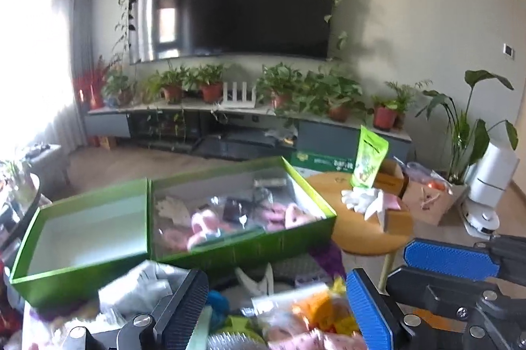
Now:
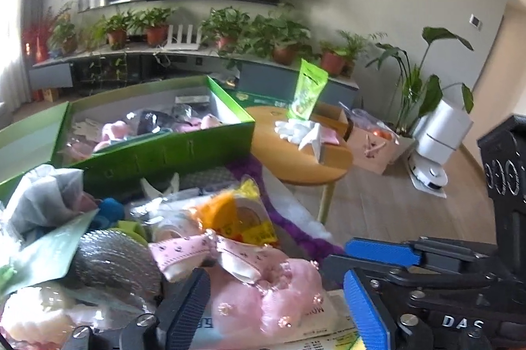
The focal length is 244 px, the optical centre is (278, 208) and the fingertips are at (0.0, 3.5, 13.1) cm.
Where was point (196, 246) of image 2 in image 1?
[309, 346]
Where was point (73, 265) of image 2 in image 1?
out of view
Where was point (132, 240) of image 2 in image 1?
[255, 342]
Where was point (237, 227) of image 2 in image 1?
[331, 319]
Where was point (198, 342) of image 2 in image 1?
out of view
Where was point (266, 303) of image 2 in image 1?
out of view
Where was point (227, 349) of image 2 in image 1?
out of view
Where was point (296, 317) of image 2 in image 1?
out of view
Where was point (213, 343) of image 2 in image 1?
out of view
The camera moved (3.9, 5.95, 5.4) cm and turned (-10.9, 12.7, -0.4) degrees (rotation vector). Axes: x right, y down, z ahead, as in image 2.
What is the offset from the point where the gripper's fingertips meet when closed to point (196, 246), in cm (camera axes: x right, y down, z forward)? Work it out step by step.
Match in image 1: (309, 346)
Lens distortion: too large to triangulate
Depth: about 16.3 cm
Right of the camera: about -5.8 cm
Down from the camera: about 2.7 cm
Offset = (right, down, depth) - fingertips = (-5.8, 2.7, 16.3) - (0.0, 3.5, 13.1) = (-5.8, -0.8, 3.2) cm
Is that point where the fingertips would close? no
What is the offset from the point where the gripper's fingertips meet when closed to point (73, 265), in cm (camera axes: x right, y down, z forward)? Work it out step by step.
Match in image 1: out of view, so can't triangulate
Depth: about 12.2 cm
Right of the camera: about -14.5 cm
Down from the camera: about 4.0 cm
Offset = (right, down, depth) - fingertips = (-14.5, 4.0, 12.2) - (0.0, 3.5, 13.1) = (-14.5, 0.5, -0.9) cm
Is that point where the fingertips would close? no
